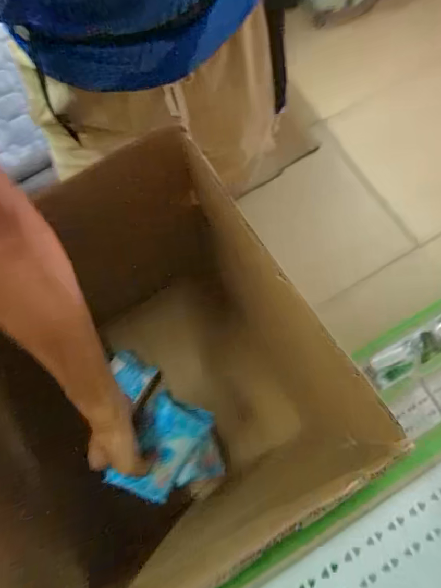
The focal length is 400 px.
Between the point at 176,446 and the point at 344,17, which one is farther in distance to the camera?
the point at 344,17

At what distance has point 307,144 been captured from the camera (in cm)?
149.7

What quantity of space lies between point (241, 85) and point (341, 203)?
1.055 metres

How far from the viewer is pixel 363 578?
362 millimetres

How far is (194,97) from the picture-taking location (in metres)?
0.553

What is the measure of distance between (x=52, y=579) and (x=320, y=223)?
1.358 m

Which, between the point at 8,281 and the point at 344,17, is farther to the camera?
the point at 344,17

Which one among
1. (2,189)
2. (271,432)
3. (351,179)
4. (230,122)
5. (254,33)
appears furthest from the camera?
(351,179)

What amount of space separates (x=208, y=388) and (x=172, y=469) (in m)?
0.288

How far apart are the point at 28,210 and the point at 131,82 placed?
275 mm

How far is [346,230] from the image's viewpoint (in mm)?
1542

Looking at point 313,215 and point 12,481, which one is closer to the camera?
point 12,481

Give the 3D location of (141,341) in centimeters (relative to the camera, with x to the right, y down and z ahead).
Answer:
(-16.1, 9.6, 80.7)

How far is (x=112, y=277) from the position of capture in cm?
80.0

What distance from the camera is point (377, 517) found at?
37.4cm

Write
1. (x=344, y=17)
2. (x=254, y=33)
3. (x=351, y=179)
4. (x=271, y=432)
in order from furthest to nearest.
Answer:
(x=344, y=17)
(x=351, y=179)
(x=271, y=432)
(x=254, y=33)

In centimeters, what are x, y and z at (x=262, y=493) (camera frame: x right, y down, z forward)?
(7.9, 36.9, 73.2)

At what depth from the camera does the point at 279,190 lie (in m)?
1.522

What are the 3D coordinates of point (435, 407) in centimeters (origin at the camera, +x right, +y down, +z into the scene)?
(37.6, 20.0, 69.4)

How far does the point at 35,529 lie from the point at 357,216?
1.400m

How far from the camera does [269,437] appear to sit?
786mm

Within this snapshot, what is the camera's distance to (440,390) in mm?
729

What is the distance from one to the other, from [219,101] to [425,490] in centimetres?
54.7
